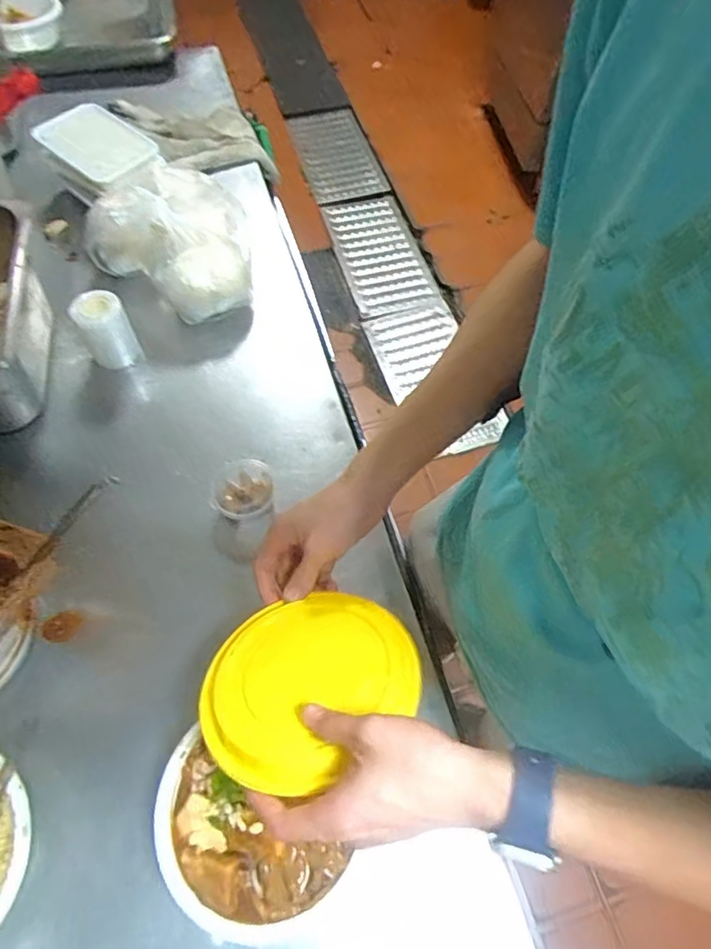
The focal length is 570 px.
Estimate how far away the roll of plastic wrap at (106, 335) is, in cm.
70.6
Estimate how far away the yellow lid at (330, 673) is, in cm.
43.1
